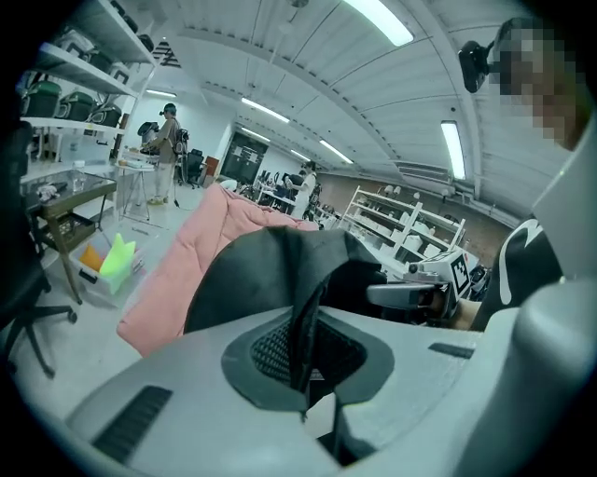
Q: how far apart point 385,230 and point 320,125
Report lengths in metres.
A: 3.34 m.
Q: the depth at point 367,142 (metres)?
A: 2.98 m.
Q: Relative to the camera, is point 283,197 farther off than point 356,216? (Y/N)
A: N.
Q: Based on this photo, what's the distance between point 418,191 and point 356,216 (metres)?
A: 1.86 m.
Q: How far is point 409,175 to point 283,197 (metres)?
A: 3.11 m.
Q: i need the depth for point 320,125
Report lengths in metres.
A: 3.25 m.
Q: Need depth of point 418,191 from the camera. Report lengths in metres.
A: 2.97 m.
